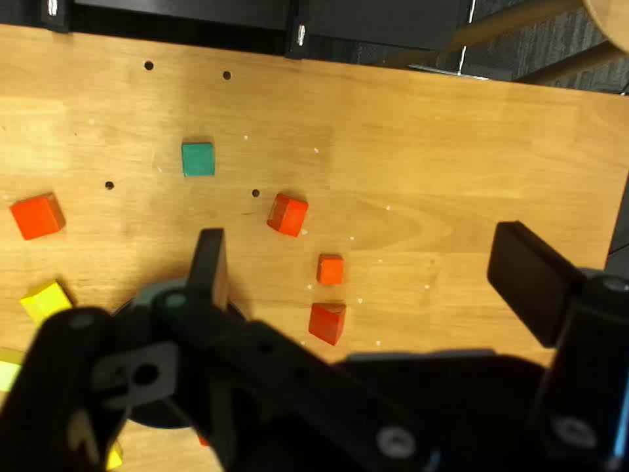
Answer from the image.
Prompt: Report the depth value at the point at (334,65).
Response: approximately 22.4 inches

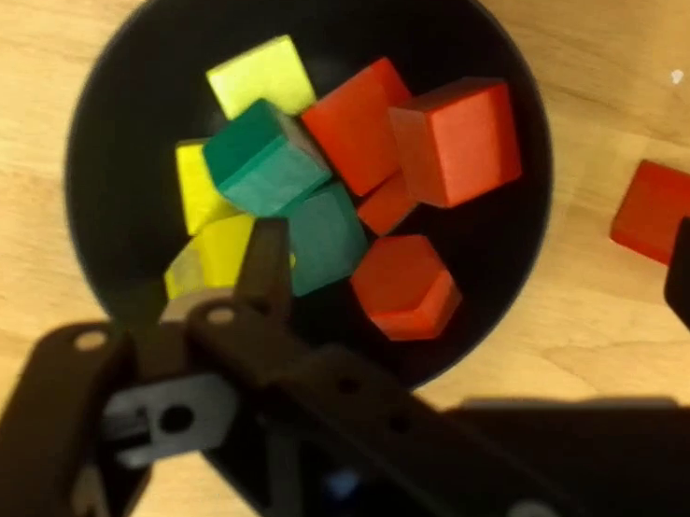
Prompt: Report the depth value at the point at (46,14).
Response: approximately 11.4 inches

